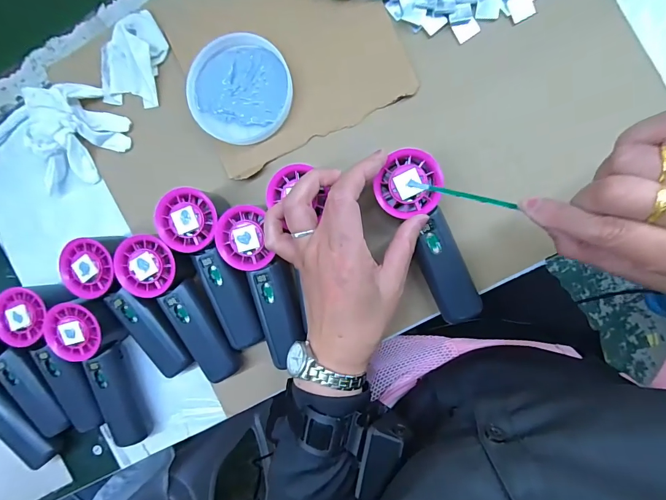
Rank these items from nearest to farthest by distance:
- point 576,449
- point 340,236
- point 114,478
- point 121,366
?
1. point 576,449
2. point 340,236
3. point 121,366
4. point 114,478

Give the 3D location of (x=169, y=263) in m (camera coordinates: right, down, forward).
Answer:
(-0.148, 0.012, 0.345)

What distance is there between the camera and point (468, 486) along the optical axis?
191 mm

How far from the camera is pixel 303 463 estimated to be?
0.29 m

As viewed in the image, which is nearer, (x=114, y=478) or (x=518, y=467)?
(x=518, y=467)

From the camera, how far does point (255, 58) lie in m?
0.37

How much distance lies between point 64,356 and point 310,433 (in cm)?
25.7

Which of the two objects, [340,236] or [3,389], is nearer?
[340,236]

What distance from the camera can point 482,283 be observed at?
13.32 inches

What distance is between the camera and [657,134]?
0.649 ft

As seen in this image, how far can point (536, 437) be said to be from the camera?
19.7 cm

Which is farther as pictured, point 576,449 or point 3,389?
point 3,389

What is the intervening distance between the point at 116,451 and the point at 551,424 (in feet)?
1.42

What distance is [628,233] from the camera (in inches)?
7.81

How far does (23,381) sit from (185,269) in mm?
216

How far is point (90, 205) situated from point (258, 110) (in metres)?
0.21

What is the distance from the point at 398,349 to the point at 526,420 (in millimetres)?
198

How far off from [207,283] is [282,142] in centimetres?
15.4

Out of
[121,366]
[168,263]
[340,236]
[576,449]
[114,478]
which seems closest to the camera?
[576,449]

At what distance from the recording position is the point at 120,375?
38.9 cm

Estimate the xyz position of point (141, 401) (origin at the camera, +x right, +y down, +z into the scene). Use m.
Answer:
(-0.203, 0.161, 0.400)

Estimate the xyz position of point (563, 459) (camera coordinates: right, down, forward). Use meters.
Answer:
(0.115, 0.105, 0.182)

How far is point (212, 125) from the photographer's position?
0.38 metres
